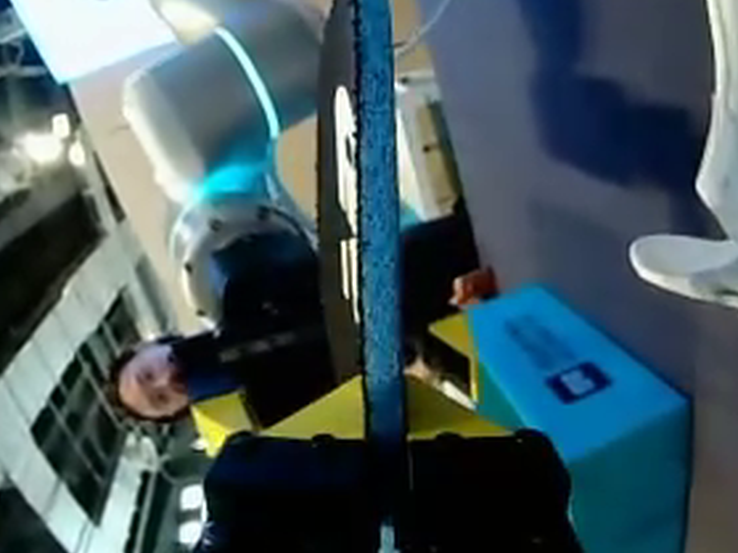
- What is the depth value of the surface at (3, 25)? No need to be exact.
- 442 centimetres
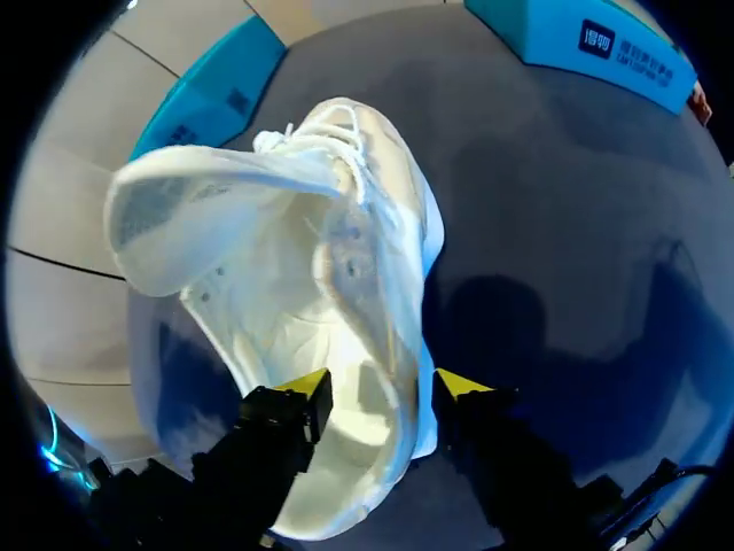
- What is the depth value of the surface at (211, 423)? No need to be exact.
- 22 centimetres
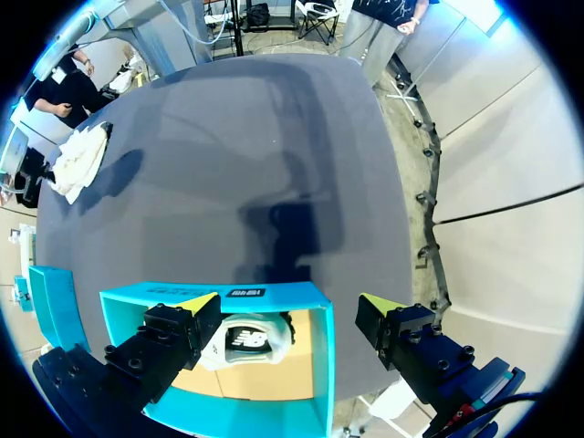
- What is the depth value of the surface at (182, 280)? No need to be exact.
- 33 centimetres
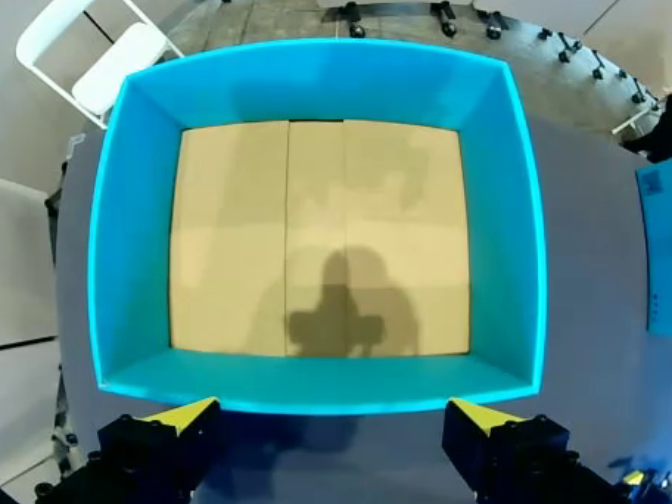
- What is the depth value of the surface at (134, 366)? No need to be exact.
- 24 centimetres
